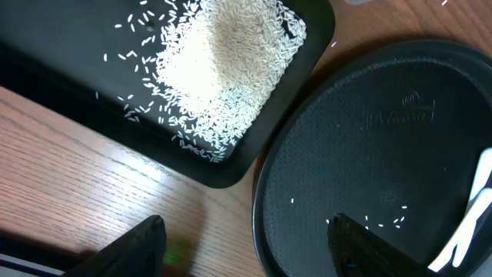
To line the gripper up with the black rectangular tray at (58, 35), it needs to move 15.8 cm left.
The along-axis distance from the fingertips to the black rectangular tray works out to 15.3 cm.
